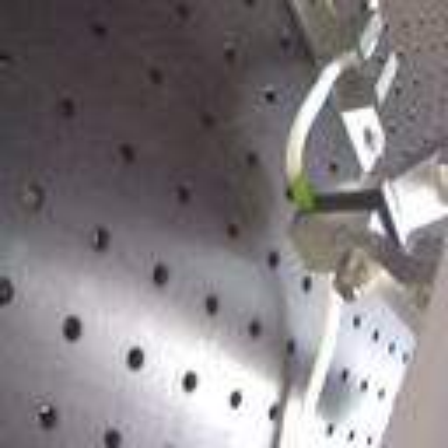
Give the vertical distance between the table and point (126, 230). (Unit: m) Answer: Its height is 0.000 metres.
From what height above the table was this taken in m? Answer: The camera is at 0.120 metres.
